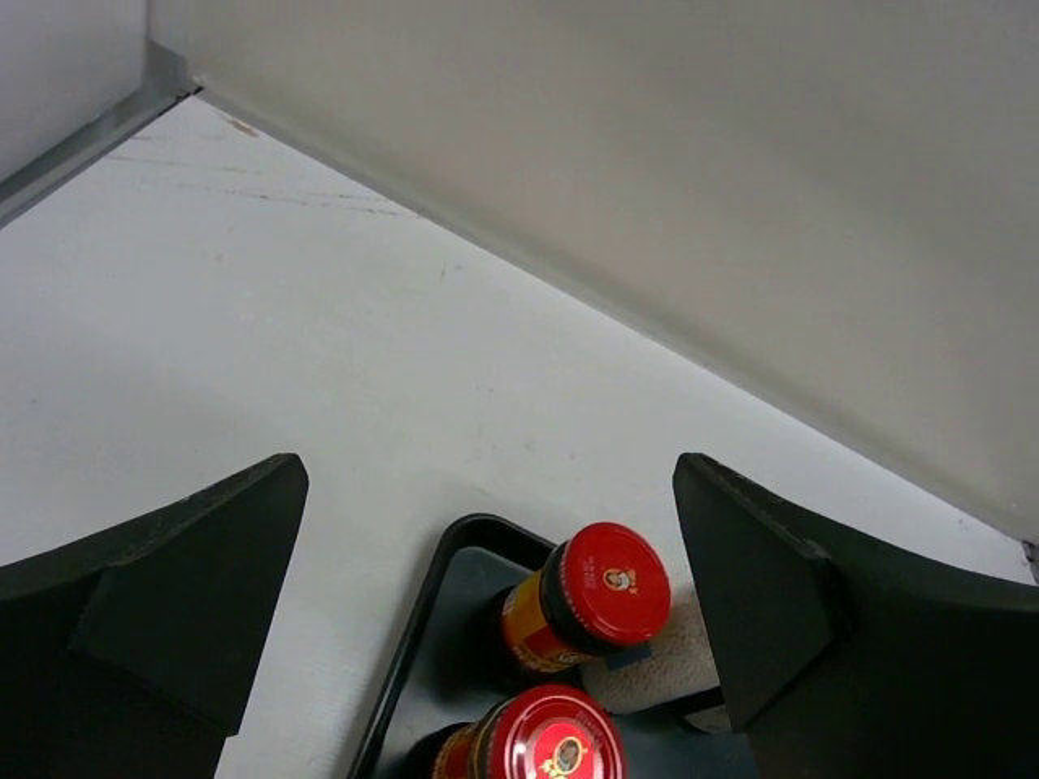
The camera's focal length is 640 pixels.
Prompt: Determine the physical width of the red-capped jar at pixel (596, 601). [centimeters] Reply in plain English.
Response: The physical width of the red-capped jar at pixel (596, 601) comes out to 6.1 centimeters.

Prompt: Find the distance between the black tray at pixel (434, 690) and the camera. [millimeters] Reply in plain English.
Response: Looking through the camera, the black tray at pixel (434, 690) is about 397 millimeters away.

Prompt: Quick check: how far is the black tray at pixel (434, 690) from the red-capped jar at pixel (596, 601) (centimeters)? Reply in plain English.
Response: The distance of the black tray at pixel (434, 690) from the red-capped jar at pixel (596, 601) is about 14.2 centimeters.

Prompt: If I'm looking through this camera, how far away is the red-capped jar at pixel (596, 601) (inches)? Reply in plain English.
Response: In this image, the depth of the red-capped jar at pixel (596, 601) is roughly 12.8 inches.

